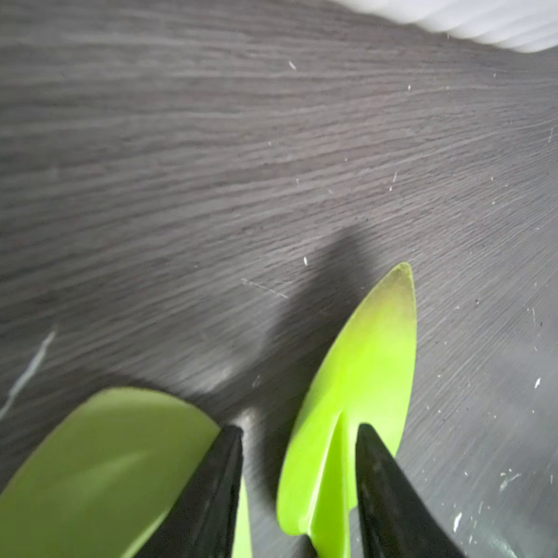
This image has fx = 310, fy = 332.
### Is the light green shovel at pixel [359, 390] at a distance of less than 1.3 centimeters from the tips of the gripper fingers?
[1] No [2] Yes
[1] No

